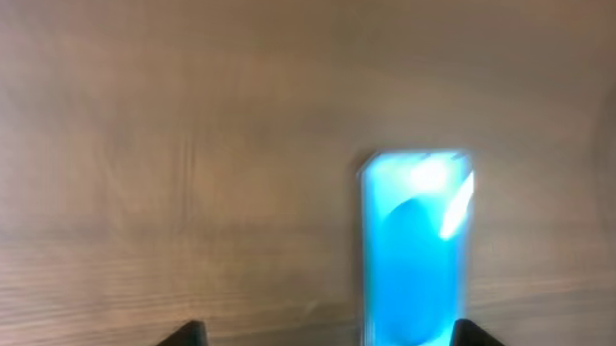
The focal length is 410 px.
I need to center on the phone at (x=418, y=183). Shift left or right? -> Right
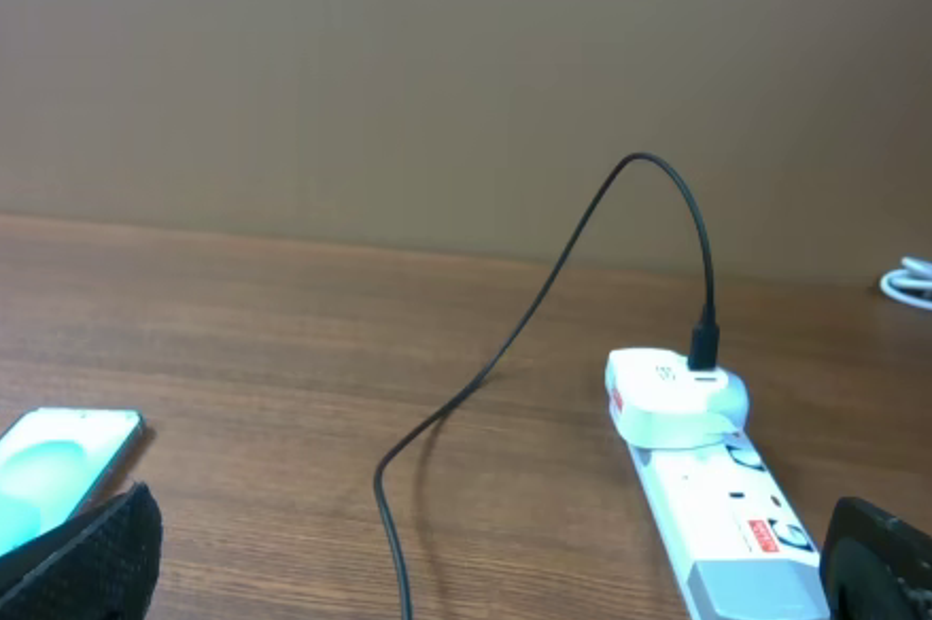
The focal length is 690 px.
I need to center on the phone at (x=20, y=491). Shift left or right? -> Left
